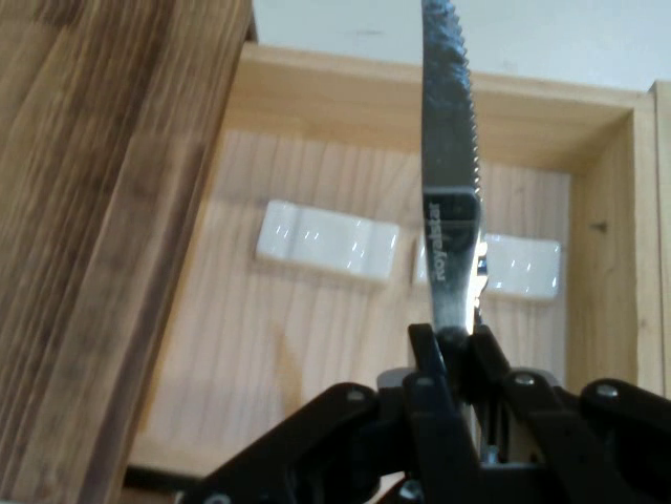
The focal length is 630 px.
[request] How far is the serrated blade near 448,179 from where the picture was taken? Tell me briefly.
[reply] Roughly 6.4 inches from the viewpoint.
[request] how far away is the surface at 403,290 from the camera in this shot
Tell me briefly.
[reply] Roughly 18.8 inches from the viewpoint.
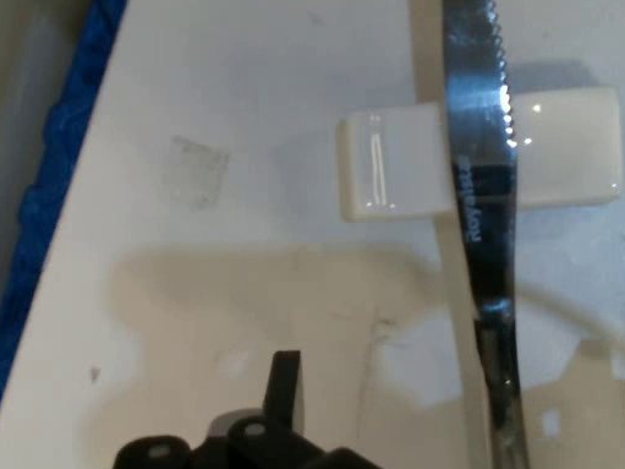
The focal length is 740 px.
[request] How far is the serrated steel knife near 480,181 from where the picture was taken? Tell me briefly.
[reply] Roughly 8.0 inches from the viewpoint.
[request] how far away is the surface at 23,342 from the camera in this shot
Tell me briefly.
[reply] Roughly 9.4 inches from the viewpoint.
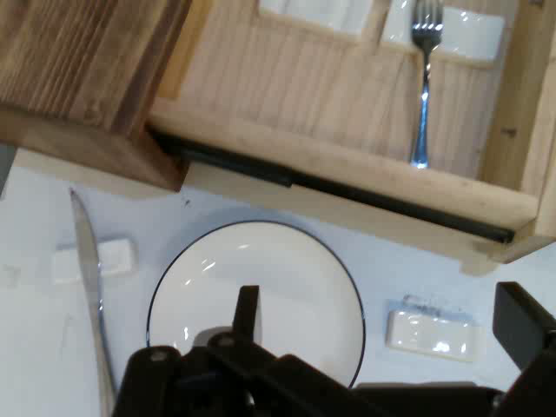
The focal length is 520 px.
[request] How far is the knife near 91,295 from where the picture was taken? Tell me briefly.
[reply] Roughly 19.1 inches from the viewpoint.
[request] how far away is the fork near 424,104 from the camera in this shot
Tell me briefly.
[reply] Roughly 18.7 inches from the viewpoint.
